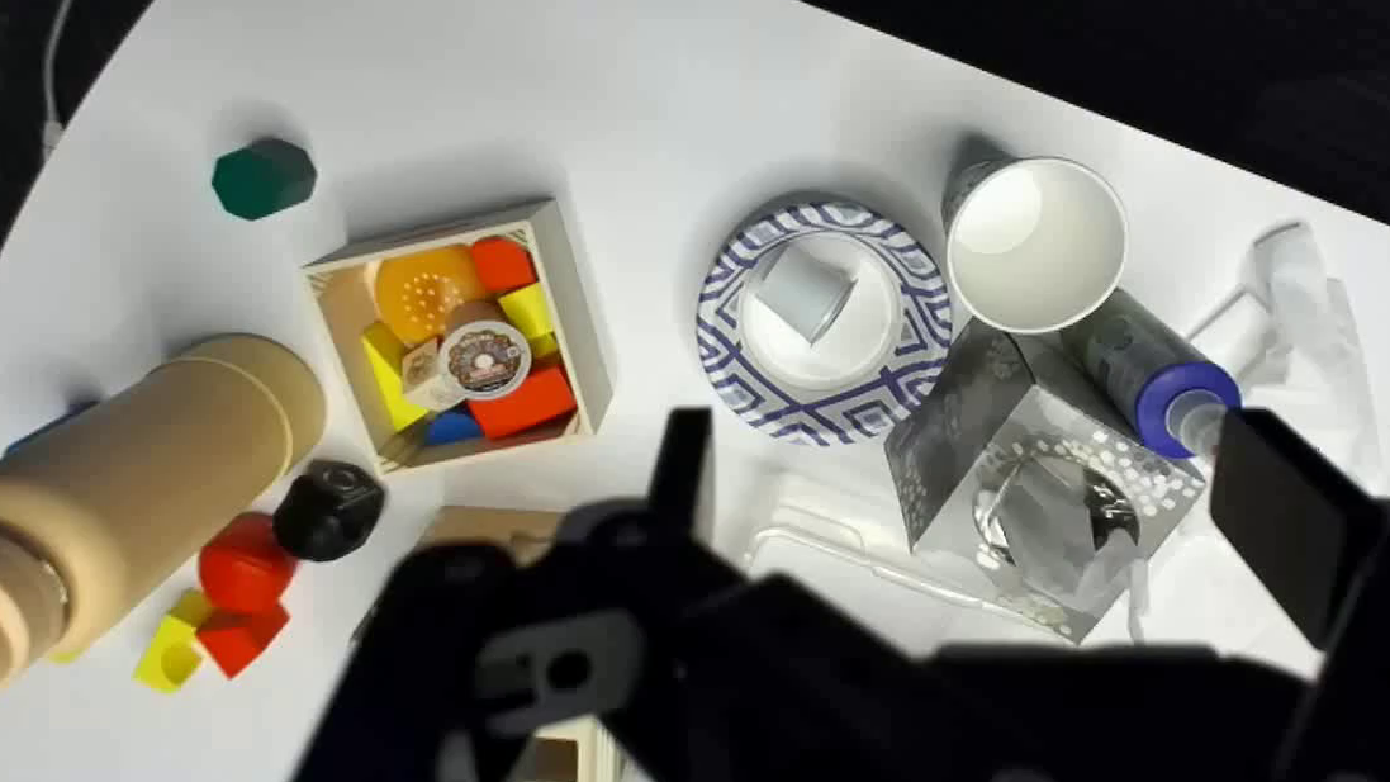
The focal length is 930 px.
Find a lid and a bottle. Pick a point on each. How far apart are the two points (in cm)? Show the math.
Lid: pixel (15, 588), depth ~ 38.1 cm
Bottle: pixel (95, 508), depth ~ 42.0 cm
Difference in the image plane ~ 2.6 cm
Depth difference = 42.0 - 38.1 = 3.9 cm
Distance = sqrt(difference in the image plane**2 + depth difference**2) = sqrt(2.6**2 + 3.9**2) = 4.7 cm
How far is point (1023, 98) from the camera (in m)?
0.545
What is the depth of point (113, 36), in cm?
110.7
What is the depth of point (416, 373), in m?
0.549
